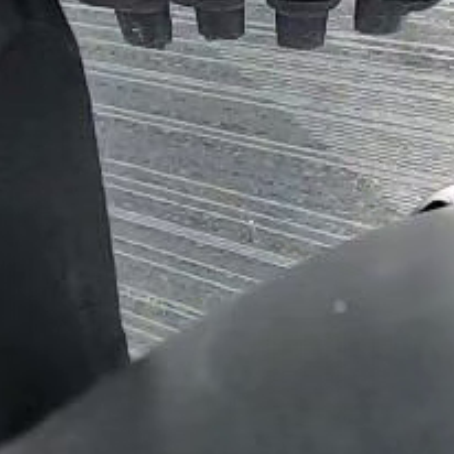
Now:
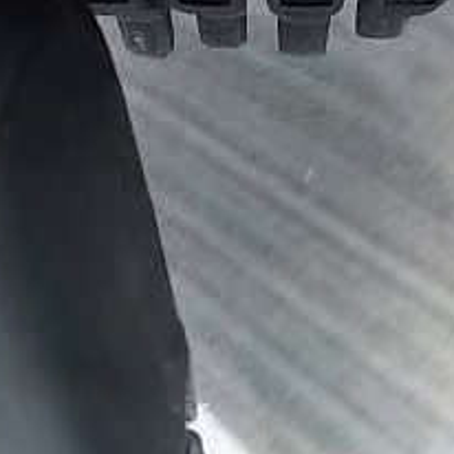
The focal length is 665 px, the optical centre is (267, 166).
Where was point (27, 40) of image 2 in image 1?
on the gripper
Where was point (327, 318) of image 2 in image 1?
hidden
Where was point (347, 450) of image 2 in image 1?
out of view
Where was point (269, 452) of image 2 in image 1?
out of view
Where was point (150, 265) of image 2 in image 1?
on the gripper
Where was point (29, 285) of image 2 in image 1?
on the gripper
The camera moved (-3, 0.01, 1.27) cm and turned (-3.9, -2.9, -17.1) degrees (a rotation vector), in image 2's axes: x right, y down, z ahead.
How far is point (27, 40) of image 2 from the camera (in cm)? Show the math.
Match in image 1: it moves with the camera, so can't triangulate
Depth ≈ 5.6 cm
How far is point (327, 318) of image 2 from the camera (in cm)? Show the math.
Match in image 1: hidden, so can't triangulate
Depth ≈ 64.3 cm
